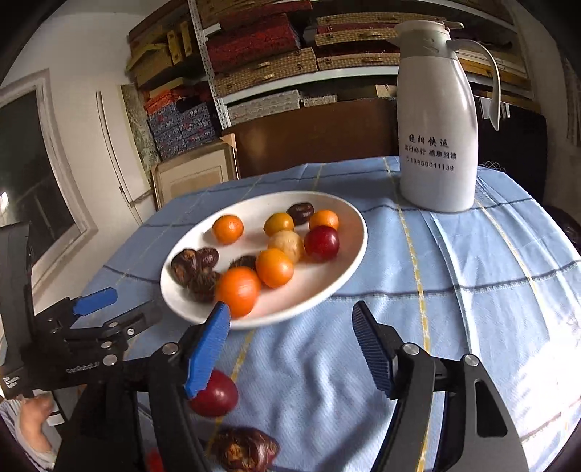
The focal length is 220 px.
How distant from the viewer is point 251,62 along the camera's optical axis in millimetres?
809

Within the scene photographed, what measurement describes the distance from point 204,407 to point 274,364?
0.07 metres

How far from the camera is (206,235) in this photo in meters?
0.33

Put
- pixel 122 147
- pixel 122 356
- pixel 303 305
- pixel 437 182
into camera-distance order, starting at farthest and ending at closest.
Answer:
pixel 122 147 → pixel 437 182 → pixel 303 305 → pixel 122 356

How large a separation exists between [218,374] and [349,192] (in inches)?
13.86

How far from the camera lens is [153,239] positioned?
42.8cm

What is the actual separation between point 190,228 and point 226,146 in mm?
815

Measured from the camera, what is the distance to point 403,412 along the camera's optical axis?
0.147 ft

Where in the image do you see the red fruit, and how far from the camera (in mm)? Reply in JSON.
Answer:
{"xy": [216, 396], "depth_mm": 122}

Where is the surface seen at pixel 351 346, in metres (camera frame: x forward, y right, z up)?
(0.166, 0.048, -0.080)

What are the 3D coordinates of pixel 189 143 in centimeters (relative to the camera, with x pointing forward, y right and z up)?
(121.1, -65.7, 66.7)

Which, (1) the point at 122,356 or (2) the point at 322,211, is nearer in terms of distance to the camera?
(1) the point at 122,356

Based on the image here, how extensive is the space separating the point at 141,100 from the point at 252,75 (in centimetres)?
89.4

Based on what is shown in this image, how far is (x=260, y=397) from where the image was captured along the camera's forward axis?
0.14 meters

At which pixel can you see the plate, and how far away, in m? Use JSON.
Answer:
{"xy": [349, 232], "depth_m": 0.256}

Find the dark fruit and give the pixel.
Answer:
[243,450]

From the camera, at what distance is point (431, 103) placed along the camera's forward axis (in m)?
0.21

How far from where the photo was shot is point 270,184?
1.657ft

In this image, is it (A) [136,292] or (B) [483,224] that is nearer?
(B) [483,224]

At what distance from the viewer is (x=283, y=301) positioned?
21.3 centimetres
